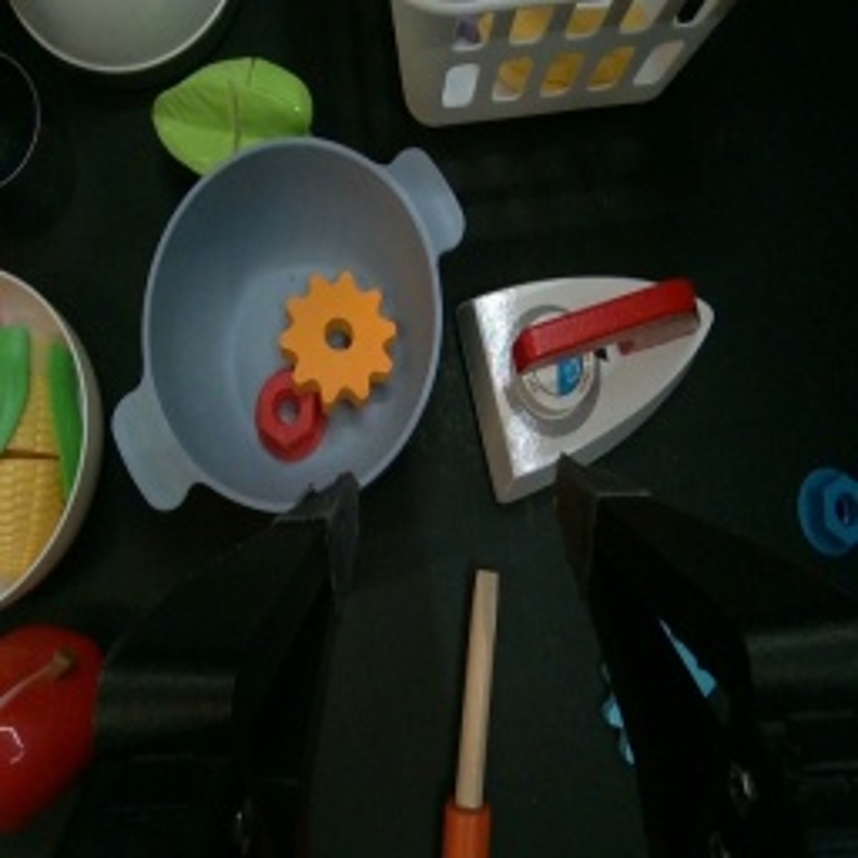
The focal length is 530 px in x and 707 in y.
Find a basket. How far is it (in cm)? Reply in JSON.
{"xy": [460, 62], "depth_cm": 25.2}
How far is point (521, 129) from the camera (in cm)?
30.1
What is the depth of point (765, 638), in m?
0.072
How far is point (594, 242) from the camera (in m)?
0.294
